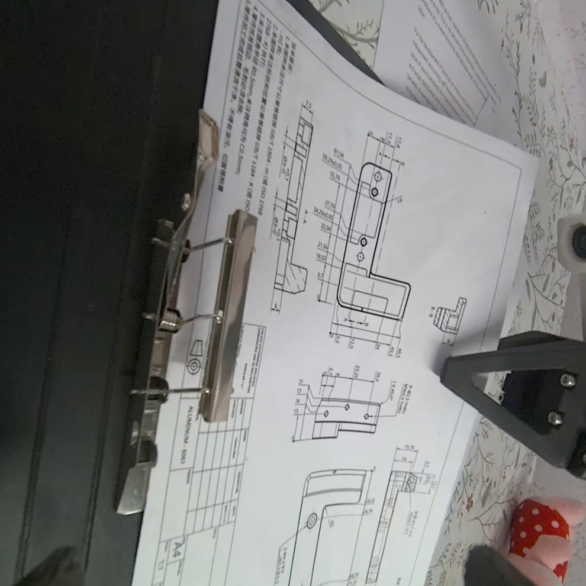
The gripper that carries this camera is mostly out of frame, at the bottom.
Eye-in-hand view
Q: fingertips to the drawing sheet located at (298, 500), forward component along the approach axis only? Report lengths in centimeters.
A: 9.0 cm ahead.
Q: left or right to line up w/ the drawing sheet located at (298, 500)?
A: The drawing sheet located at (298, 500)? right.
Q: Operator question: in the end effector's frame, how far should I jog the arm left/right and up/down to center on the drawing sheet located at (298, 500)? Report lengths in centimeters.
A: Move 1.2 cm to the right and 7.6 cm down.
